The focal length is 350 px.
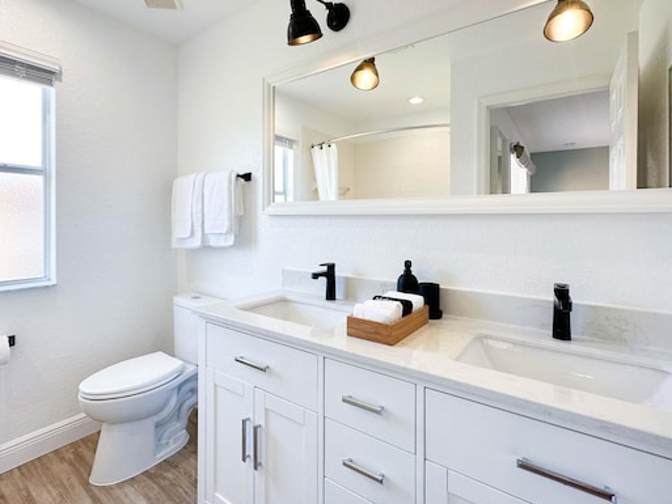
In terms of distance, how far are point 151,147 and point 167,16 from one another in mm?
766

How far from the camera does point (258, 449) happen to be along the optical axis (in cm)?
115

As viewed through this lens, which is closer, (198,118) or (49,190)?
(49,190)

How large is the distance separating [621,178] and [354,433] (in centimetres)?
105

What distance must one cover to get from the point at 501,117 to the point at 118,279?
85.0 inches

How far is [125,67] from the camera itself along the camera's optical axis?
2.01 metres

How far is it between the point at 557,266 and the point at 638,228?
0.22 metres

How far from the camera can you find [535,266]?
1.20 m

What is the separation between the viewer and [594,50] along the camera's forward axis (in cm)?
109

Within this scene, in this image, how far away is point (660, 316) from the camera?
1.03 metres

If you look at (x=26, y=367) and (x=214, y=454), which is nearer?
(x=214, y=454)

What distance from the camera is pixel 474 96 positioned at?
50.5 inches

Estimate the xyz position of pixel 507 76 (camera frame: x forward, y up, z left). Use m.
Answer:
(1.23, 0.61, -0.58)

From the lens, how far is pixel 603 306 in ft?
3.60

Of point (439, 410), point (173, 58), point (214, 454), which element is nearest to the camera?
point (439, 410)

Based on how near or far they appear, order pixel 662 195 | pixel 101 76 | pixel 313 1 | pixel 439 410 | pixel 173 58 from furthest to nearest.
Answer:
pixel 173 58
pixel 101 76
pixel 313 1
pixel 662 195
pixel 439 410

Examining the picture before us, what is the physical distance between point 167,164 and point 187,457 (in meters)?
1.78

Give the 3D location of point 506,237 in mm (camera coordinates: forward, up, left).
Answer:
(1243, 52, -579)

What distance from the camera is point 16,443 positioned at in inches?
64.7

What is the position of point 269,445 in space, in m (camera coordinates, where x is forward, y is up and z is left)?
(1.13, -0.63, 0.22)

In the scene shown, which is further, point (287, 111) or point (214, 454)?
point (287, 111)

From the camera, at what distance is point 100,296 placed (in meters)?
1.95

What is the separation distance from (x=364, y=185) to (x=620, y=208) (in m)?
0.85
